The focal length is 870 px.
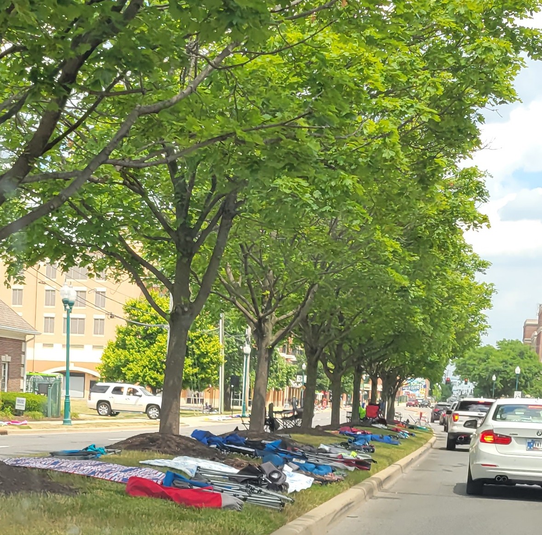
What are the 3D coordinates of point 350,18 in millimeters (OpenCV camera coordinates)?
(856, -2694, 9414)

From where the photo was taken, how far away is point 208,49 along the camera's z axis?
45.3 feet

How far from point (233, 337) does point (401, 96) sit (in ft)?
174

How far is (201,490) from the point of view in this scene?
9008 mm

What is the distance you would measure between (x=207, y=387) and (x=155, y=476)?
55509mm

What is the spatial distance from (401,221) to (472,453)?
558 cm

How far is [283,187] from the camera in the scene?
13.3 m

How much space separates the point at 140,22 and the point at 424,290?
17049 mm

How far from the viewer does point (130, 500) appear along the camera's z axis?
8602 millimetres

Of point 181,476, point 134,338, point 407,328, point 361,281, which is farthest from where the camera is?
point 134,338

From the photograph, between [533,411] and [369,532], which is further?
[533,411]

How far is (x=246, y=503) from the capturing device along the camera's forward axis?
364 inches

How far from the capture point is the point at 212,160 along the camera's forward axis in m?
9.99

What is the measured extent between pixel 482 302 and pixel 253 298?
23.9 m

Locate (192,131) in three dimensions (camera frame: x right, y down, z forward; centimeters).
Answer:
(-84, -146, 930)

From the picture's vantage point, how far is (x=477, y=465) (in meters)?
13.2

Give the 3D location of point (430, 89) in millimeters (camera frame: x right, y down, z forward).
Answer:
(2351, -2633, 12859)

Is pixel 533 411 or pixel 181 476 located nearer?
pixel 181 476

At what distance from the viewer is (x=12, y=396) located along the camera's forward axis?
3278cm

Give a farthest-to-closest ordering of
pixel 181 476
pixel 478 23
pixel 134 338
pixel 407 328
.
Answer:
pixel 134 338 → pixel 407 328 → pixel 478 23 → pixel 181 476

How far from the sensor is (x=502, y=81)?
43.3 ft

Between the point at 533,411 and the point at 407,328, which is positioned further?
the point at 407,328

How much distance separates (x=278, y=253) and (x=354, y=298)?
5588mm
